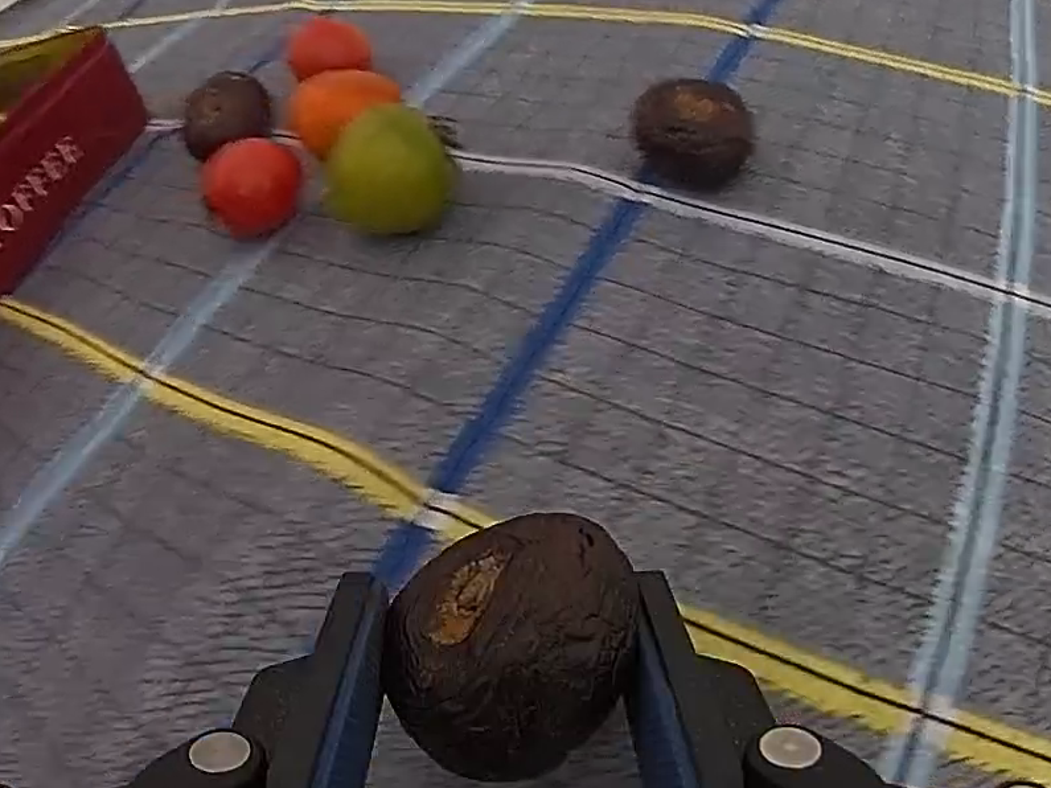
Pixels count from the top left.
With one ping from a sonar on the camera, would it pick up the echo off the dark brown fruit at (508, 637) before the one off the green fruit at (390, 167)? Answer: Yes.
Reading the photo as a north-up map, which of the green fruit at (390, 167) or the dark brown fruit at (508, 637) would you reach first when walking in from its southern edge? Answer: The dark brown fruit.
Treating the image as a 2D array with row 0 at the bottom, is the dark brown fruit at (508, 637) in a lower-numbered row than the green fruit at (390, 167)? Answer: Yes.
Compared with the green fruit at (390, 167), does the dark brown fruit at (508, 637) need the focus ring turned more toward infinity? Answer: No.
